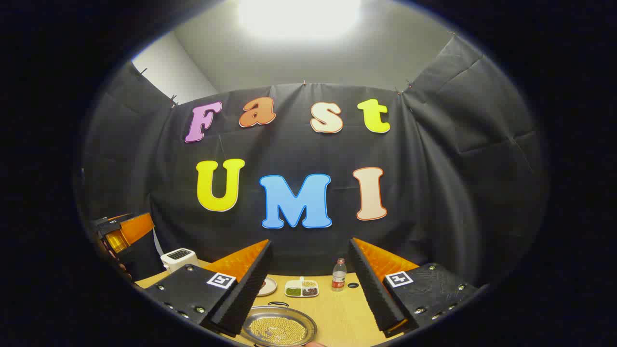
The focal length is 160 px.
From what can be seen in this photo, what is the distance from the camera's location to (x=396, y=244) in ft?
2.250

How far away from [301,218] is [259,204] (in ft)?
0.743

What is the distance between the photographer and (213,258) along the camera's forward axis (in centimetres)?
65.7

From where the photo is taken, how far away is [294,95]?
2.818 ft

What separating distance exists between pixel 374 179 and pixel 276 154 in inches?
20.90

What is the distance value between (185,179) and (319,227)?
835 mm

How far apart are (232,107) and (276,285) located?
3.944 ft

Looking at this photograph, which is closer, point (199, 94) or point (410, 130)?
point (410, 130)

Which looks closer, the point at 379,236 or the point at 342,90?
the point at 379,236

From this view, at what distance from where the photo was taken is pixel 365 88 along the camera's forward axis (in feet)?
2.927

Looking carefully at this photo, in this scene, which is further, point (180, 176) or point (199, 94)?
point (199, 94)

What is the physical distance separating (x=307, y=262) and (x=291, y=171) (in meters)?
0.554

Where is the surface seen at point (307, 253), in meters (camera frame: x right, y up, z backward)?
(-0.011, -0.443, -0.707)

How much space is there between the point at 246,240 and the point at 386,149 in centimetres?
95.6

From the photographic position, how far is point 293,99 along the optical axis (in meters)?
0.852

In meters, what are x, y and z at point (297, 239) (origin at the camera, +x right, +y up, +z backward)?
(-0.059, -0.356, -0.717)

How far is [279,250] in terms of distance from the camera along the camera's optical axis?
706mm

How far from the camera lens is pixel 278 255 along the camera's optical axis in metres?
0.703

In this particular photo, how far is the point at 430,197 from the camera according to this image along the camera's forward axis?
0.633 m

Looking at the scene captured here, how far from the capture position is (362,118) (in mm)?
833

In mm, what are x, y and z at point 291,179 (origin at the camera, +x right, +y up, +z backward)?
(-90, -13, -766)
